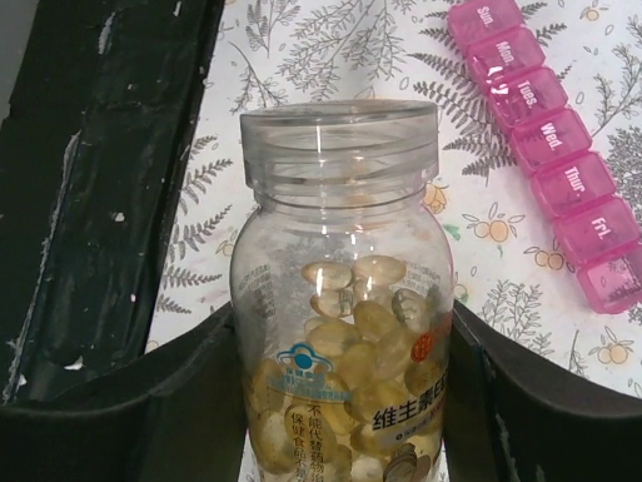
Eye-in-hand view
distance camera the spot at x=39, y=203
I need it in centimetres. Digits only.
32.4
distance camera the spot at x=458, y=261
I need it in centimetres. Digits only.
28.4
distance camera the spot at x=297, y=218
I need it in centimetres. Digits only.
9.4
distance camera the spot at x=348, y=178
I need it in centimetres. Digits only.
8.7
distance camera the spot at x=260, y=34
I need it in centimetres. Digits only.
32.7
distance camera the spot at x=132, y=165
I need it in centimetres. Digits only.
32.3
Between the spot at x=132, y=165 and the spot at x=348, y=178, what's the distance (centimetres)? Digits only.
27.1
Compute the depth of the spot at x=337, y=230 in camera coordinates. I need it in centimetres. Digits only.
9.4
